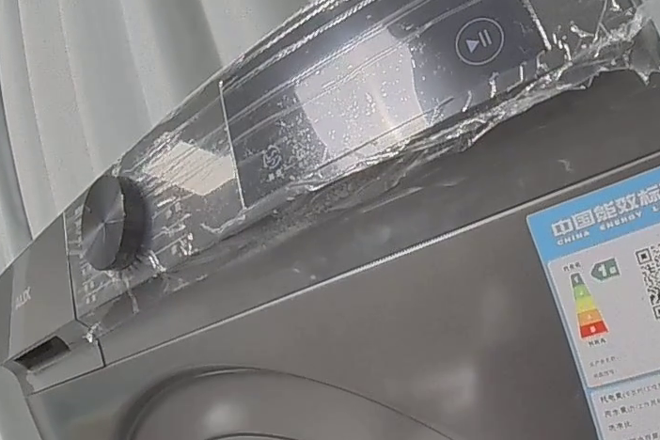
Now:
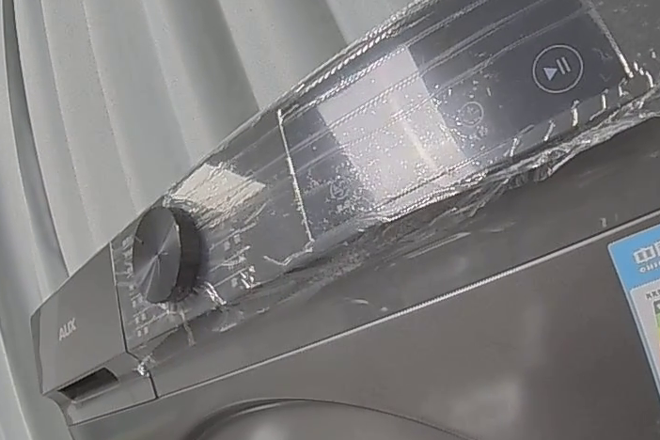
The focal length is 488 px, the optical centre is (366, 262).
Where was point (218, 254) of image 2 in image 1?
[160, 222]
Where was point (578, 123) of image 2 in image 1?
[496, 94]
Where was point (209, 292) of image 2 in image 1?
[151, 260]
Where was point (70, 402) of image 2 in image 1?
[26, 372]
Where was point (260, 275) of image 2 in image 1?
[198, 242]
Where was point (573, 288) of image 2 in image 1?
[495, 259]
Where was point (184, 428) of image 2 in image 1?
[131, 395]
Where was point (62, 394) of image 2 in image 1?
[19, 364]
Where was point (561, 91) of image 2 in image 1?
[482, 63]
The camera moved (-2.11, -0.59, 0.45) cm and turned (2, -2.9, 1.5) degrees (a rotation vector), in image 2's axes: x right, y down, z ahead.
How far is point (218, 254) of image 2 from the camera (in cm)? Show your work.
Match in image 1: (160, 222)
Lens distortion: too large to triangulate
Depth by eye ≈ 26.7 cm
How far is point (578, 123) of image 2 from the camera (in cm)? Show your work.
Match in image 1: (496, 94)
Lens distortion: too large to triangulate
Depth by eye ≈ 16.0 cm
